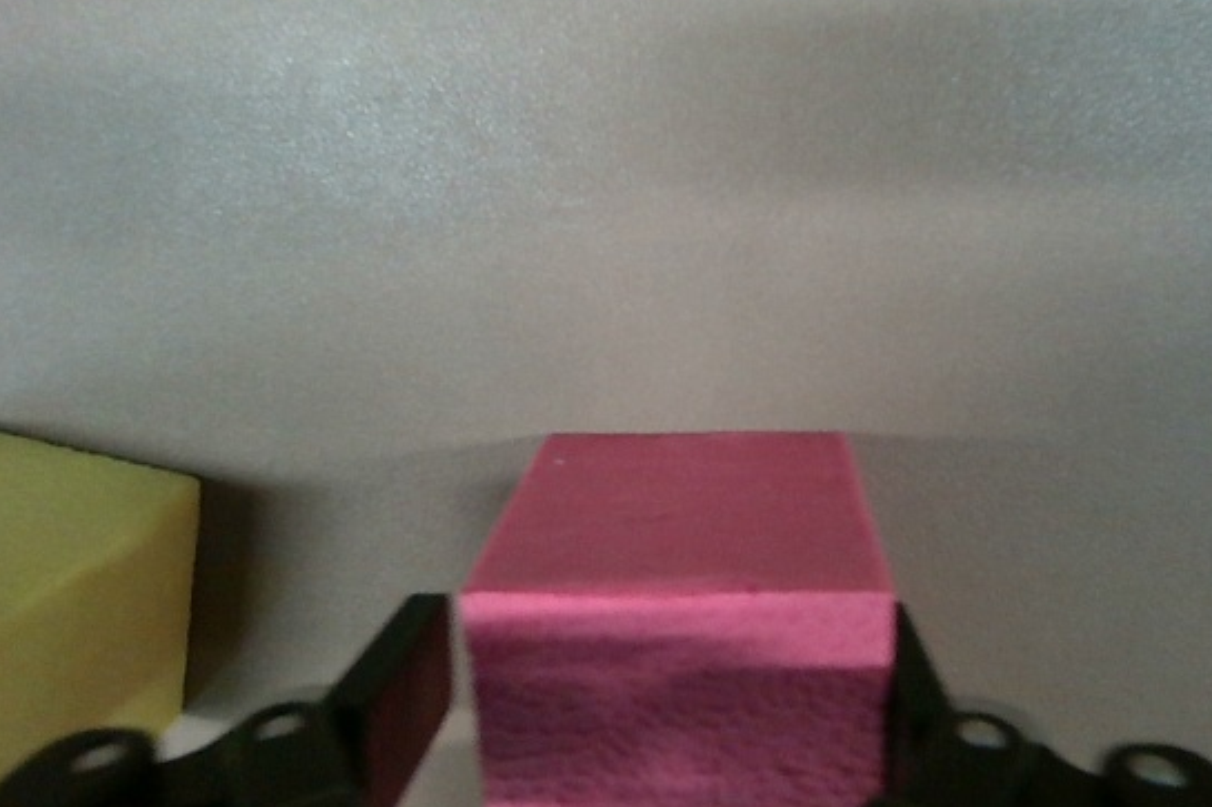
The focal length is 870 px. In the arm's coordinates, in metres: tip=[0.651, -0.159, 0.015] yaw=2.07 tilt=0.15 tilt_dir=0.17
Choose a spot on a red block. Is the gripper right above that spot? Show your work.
Red block: pixel (683, 681)
Spot straight below the gripper: (655, 657)
Error right in the image ≈ 0.009 m
Error up in the image ≈ 0.021 m, ignoring height (the point only appears below the landing spot because of the viewpoint)
Image right, in the arm's axes = (cos(yaw), sin(yaw)) = (cos(2.07), sin(2.07)) = (-0.479, 0.878)
Image up, in the arm's axes = (-sin(yaw), cos(yaw)) = (-0.878, -0.479)
Move = error right × image right + error up × image up = 0.009 × (-0.479, 0.878) + 0.021 × (-0.878, -0.479) = (-0.023, -0.002) m
New position = tip + move = (0.651, -0.159) + (-0.023, -0.002) = (0.628, -0.161) m
Distance to move = √((-0.023)² + (-0.002)²) = 0.023 m
Lined up (within 0.02 m)? 0.023 ≥ 0.02, so no
